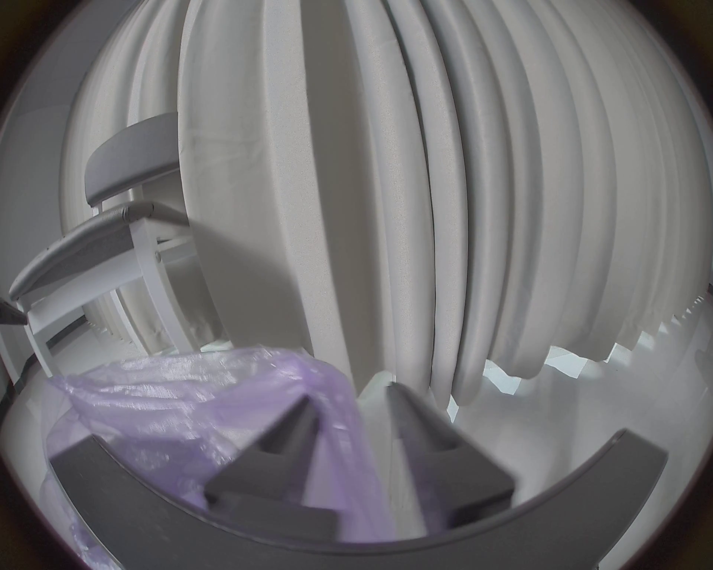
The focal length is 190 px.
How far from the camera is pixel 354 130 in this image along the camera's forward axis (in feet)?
0.780

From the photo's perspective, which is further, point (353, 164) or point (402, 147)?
point (353, 164)

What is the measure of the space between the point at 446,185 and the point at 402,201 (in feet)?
0.166

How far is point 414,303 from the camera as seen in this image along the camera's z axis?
245 millimetres

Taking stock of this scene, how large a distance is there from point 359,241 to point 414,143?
0.154 metres

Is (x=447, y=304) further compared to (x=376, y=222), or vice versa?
(x=376, y=222)

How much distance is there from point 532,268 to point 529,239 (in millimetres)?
47

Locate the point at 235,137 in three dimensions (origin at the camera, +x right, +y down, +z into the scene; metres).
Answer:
(-0.200, -0.247, 0.236)

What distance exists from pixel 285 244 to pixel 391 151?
23.2cm

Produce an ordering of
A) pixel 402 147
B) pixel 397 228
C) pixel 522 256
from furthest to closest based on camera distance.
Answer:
pixel 522 256, pixel 397 228, pixel 402 147

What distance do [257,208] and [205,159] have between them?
0.127 m

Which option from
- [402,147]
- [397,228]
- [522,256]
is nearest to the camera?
[402,147]

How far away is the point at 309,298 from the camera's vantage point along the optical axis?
0.300 m

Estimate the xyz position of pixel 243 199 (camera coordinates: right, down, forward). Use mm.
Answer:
(-189, -145, 277)

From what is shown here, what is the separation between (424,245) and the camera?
8.38 inches

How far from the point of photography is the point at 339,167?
0.759 feet

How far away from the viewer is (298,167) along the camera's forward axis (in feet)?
0.696

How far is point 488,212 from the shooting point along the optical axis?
171 mm

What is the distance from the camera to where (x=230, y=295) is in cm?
31.3

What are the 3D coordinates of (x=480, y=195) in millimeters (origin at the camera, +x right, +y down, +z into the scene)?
(130, -95, 168)

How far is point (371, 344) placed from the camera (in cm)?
35.7

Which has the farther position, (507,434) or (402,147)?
(507,434)

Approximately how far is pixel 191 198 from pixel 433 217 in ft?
1.201
